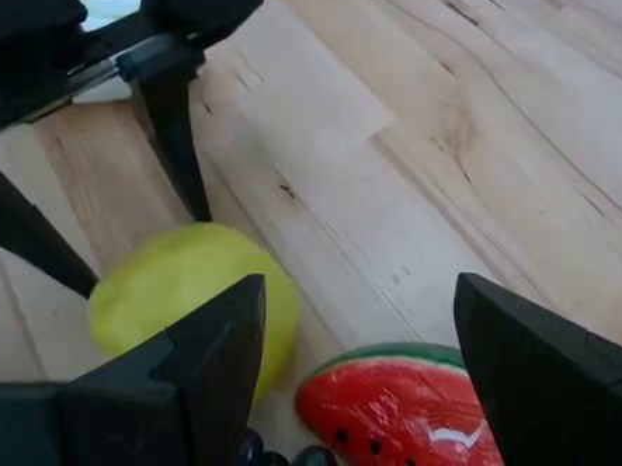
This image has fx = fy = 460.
**Question:** When laying out callouts, which side of the yellow-green fruit @ x=197, y=257, left or right, is nearer the gripper?
**Answer:** right

**Question:** If I nudge the watermelon slice @ x=388, y=404 away from the yellow-green fruit @ x=197, y=257, which way does it travel in the photo, left or right?
**Answer:** right

